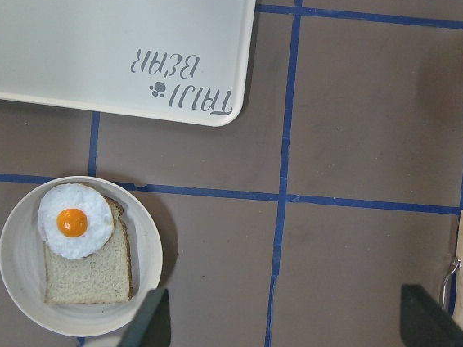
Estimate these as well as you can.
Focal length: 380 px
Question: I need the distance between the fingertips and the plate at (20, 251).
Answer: 0.44 m.

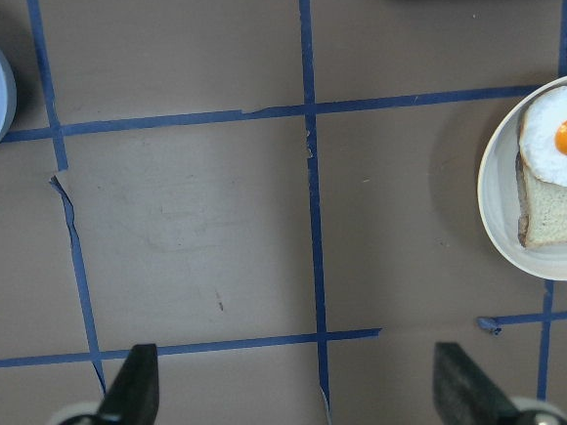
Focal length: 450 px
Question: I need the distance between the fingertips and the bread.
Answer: 0.38 m.

